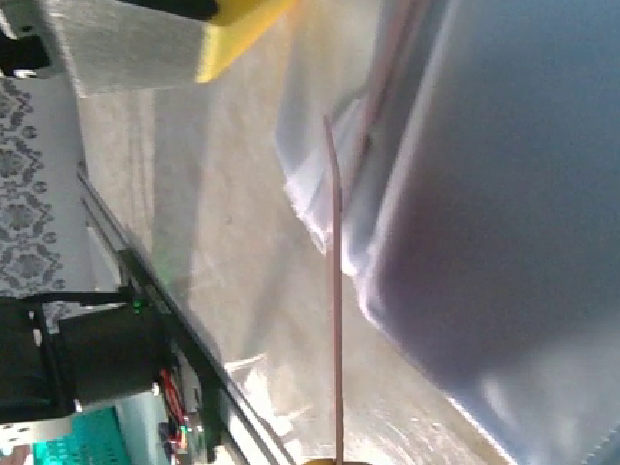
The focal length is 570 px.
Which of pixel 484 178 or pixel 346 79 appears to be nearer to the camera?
pixel 484 178

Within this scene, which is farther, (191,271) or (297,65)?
(191,271)

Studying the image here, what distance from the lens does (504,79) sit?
0.327 ft

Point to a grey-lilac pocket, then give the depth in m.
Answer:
(592,215), 0.088 m

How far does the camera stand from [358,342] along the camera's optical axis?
17.1 centimetres

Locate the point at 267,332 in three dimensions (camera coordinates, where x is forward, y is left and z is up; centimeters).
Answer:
(23.5, 1.8, -4.2)

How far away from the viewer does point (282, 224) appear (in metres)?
0.20

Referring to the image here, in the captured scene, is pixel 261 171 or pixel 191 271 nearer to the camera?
pixel 261 171

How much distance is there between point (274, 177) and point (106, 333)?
0.708 feet

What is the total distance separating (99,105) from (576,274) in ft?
1.43

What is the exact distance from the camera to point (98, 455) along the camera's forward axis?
2.298 ft

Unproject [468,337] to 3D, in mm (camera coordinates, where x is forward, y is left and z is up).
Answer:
(119, -34, -23)

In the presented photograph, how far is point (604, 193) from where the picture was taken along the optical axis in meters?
0.09

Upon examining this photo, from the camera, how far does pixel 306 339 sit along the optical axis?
203 mm

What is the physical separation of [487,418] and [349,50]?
9.3cm

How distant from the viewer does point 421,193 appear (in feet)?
0.40

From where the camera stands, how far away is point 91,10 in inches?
4.54

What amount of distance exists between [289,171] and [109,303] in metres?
0.28
